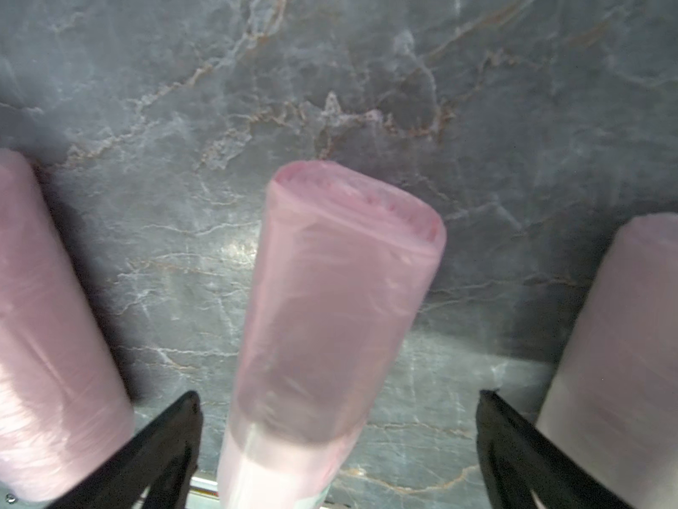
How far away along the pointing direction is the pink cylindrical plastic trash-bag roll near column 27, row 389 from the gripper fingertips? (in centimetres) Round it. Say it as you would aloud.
one centimetre

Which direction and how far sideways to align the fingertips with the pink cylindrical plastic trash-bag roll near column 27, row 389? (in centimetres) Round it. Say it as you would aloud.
left by twelve centimetres

